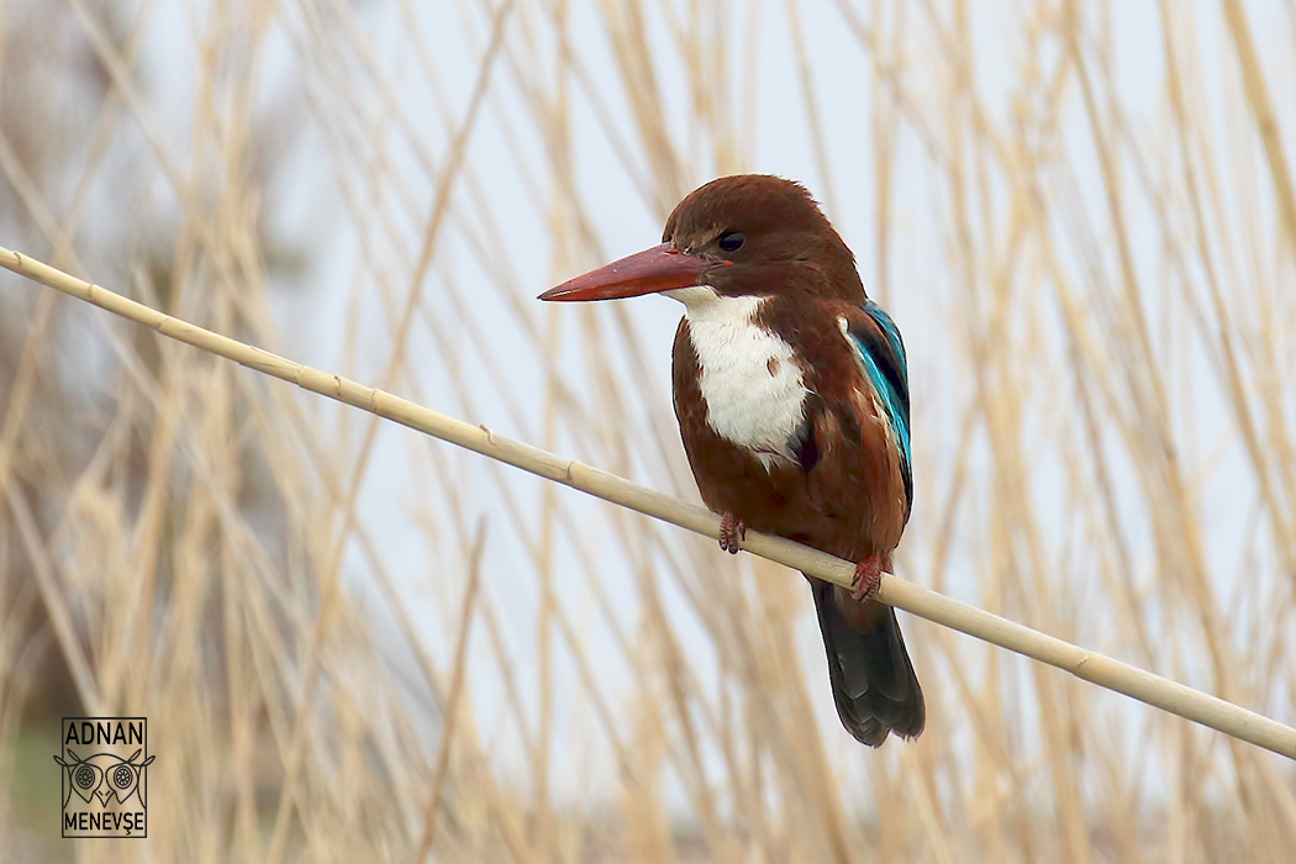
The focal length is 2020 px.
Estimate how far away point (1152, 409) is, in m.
0.877
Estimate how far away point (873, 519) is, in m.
0.769
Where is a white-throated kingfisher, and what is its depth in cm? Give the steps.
Position in the image: (789, 409)
Edge pixels: (707, 183), (910, 735)
Apparent size = √((910 - 707)² + (735 - 183)²) = 588 px
Actual size ≈ 22.0 cm
Depth = focal length · actual size / apparent size = 2020 · 22.0 / 588 = 75.6 cm
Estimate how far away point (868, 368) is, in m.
0.758
